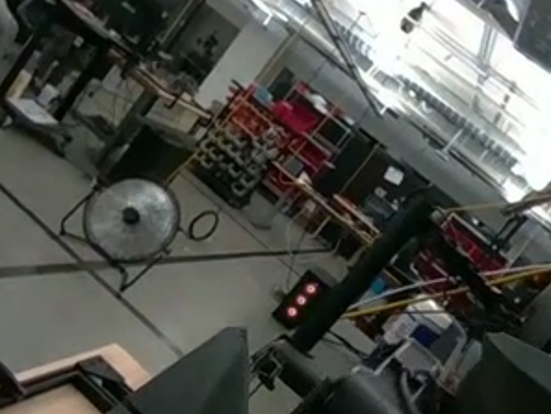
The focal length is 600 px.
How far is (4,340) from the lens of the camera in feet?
6.477

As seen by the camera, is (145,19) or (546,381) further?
(145,19)

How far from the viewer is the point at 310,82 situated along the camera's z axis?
13.756 feet

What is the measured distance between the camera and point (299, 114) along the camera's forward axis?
422.2 centimetres

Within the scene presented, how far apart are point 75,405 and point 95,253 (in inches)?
84.11

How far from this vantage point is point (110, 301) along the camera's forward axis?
257.6 cm

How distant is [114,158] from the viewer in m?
3.581

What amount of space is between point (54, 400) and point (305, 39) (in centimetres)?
367.1

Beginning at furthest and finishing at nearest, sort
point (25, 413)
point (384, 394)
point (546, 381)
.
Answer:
point (25, 413) > point (384, 394) > point (546, 381)

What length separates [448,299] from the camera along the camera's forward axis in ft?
4.083

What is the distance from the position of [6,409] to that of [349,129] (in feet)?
11.960

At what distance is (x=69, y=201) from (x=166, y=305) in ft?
2.600

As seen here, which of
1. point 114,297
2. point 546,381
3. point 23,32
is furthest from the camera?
point 23,32

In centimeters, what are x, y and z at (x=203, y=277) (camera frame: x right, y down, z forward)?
(-40.4, 40.3, 342.1)

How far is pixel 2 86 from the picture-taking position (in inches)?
139.59

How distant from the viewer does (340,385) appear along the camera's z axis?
37.3 cm

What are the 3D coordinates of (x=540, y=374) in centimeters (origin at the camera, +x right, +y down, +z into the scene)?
(3.8, 2.4, 8.2)

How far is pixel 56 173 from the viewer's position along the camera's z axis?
3.371 m

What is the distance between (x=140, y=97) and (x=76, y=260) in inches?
55.80

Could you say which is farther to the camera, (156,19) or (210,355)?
(156,19)

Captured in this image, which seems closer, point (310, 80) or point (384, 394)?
point (384, 394)

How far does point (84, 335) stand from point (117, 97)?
195.4 cm

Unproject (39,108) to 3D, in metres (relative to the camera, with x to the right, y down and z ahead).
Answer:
(-1.347, -0.559, 3.596)
